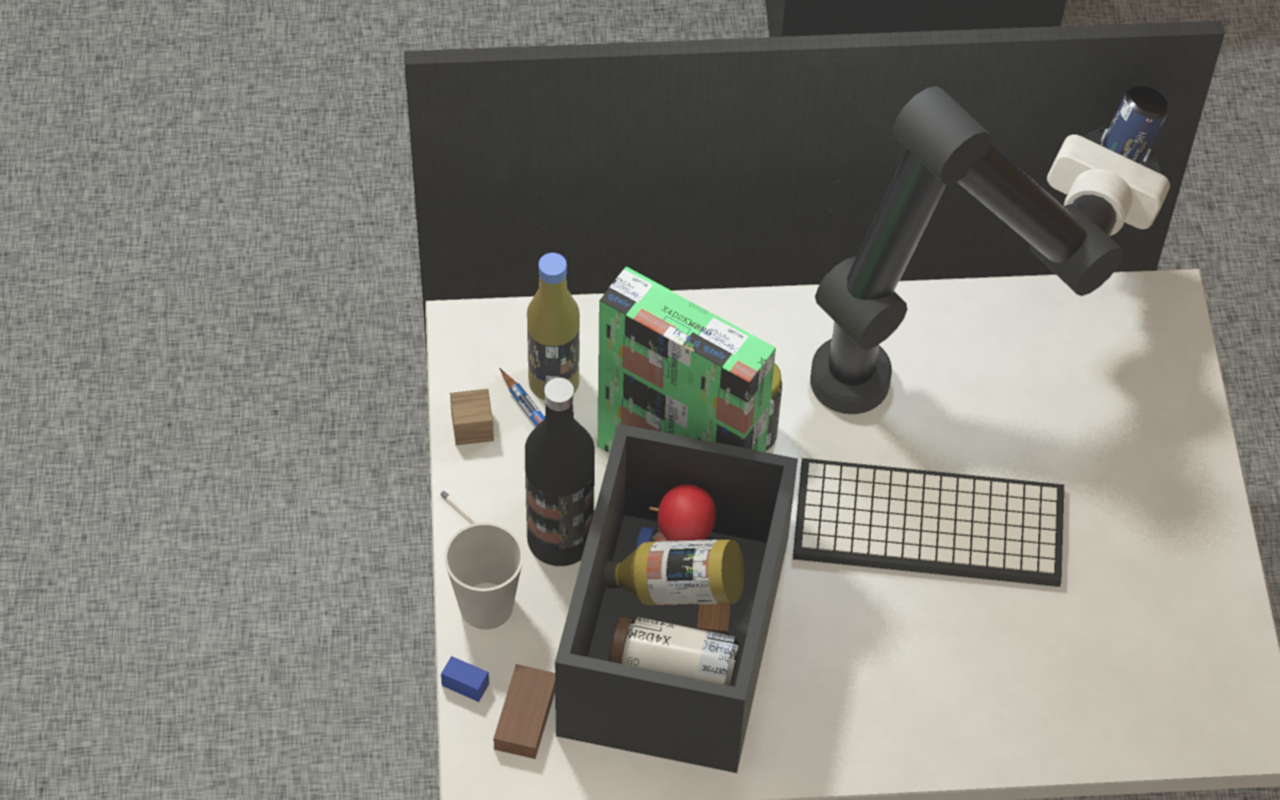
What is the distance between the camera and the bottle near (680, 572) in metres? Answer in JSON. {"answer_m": 3.07}
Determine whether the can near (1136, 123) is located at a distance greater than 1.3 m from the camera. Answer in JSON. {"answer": true}
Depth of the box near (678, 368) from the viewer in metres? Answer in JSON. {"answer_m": 3.07}
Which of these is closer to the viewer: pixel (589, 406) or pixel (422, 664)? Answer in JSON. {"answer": "pixel (589, 406)"}
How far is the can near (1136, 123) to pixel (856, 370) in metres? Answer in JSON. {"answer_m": 0.44}
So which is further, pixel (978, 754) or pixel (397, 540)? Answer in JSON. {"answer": "pixel (397, 540)"}
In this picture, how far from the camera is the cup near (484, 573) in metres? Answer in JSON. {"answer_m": 3.18}
